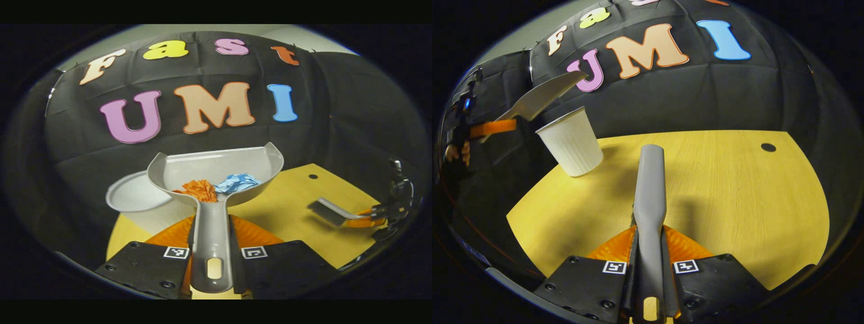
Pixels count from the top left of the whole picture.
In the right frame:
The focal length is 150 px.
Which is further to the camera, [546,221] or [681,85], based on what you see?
[681,85]

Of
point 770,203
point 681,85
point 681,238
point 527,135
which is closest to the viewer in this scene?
point 681,238

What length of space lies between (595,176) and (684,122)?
1.324 ft

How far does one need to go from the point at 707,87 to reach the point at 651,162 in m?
0.46

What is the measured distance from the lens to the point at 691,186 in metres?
0.28

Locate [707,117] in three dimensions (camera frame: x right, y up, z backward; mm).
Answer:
(229, 194, -499)

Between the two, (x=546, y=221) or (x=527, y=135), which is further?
(x=527, y=135)

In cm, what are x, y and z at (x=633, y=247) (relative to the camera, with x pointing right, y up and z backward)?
(-1.1, -7.1, -9.0)

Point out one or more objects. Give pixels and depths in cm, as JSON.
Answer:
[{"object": "white ribbed plastic bin", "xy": [572, 144], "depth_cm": 37.0}]

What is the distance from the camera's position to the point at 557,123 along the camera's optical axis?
0.33 metres

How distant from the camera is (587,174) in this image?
17.24 inches

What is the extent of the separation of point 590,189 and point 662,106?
433mm

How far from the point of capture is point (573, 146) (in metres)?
0.38

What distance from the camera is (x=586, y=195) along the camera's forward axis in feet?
1.13

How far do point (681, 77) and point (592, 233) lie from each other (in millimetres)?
593

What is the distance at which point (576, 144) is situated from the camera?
38.0 cm

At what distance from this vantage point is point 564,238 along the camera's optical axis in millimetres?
228

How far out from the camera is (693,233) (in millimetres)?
193
